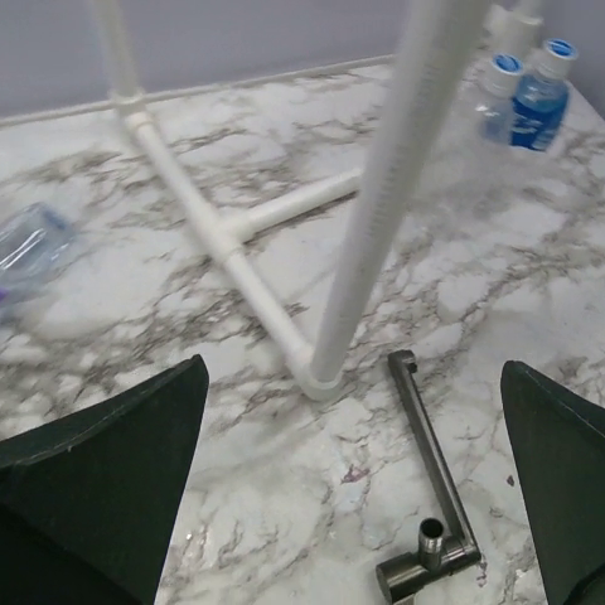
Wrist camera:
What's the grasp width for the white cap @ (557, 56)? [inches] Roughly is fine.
1 inch
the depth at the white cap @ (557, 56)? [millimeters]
443 millimeters
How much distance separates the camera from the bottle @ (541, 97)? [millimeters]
479 millimeters
